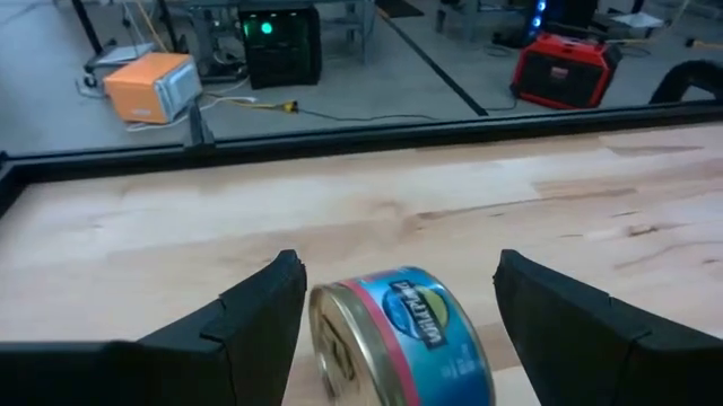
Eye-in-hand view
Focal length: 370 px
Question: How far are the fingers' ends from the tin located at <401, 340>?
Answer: 2.9 cm.

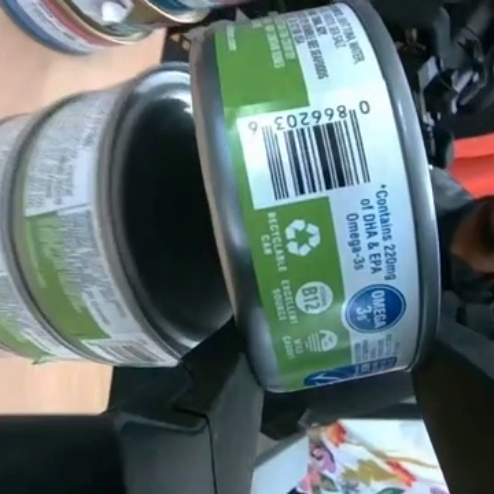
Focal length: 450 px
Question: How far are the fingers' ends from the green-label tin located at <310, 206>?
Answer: 4.5 cm.

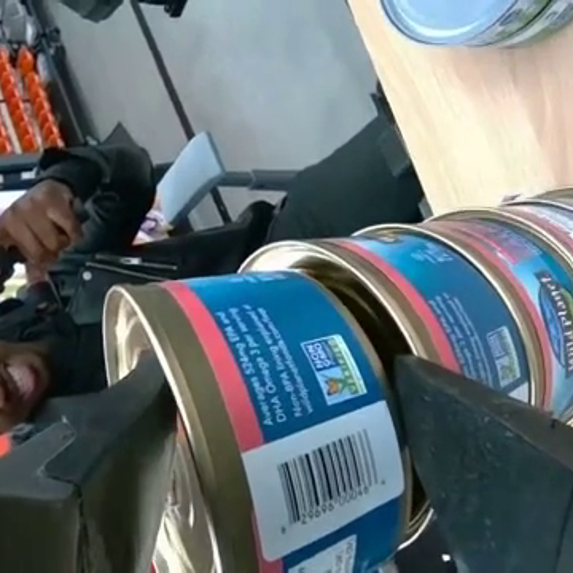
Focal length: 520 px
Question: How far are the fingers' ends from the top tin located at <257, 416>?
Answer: 2.3 cm.

